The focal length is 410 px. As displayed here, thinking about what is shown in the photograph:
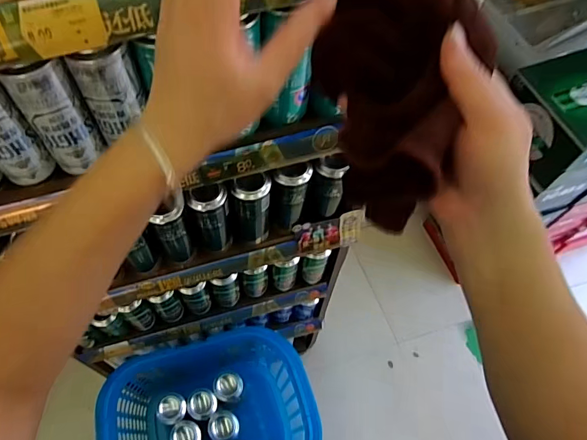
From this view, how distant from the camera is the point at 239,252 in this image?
74.9 centimetres

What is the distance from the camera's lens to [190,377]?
3.250 ft

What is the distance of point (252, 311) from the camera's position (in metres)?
0.976

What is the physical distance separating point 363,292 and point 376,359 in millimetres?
275

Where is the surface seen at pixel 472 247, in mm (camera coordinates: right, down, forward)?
(123, 22, 302)

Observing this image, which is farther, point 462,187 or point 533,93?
point 533,93

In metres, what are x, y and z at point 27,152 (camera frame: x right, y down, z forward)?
(-0.311, -0.078, 0.450)

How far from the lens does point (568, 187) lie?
4.173 ft

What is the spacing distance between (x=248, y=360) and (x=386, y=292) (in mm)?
837

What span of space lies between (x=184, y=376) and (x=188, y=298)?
27.1cm

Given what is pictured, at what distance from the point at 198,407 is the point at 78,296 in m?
0.621

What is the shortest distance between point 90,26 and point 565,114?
44.26 inches

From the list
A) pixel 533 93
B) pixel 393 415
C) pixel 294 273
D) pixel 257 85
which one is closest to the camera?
pixel 257 85

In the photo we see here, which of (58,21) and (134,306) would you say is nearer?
(58,21)

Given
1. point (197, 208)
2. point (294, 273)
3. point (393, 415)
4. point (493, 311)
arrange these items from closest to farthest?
point (493, 311), point (197, 208), point (294, 273), point (393, 415)

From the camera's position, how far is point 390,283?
5.457 ft

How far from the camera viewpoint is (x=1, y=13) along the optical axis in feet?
0.999

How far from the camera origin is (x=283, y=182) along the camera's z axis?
0.654 meters

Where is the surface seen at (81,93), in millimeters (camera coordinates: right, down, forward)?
(-230, -135, 430)

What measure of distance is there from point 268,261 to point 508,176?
54.9 cm

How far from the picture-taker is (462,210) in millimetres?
295

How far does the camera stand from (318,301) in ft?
3.796

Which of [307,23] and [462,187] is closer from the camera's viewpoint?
[307,23]
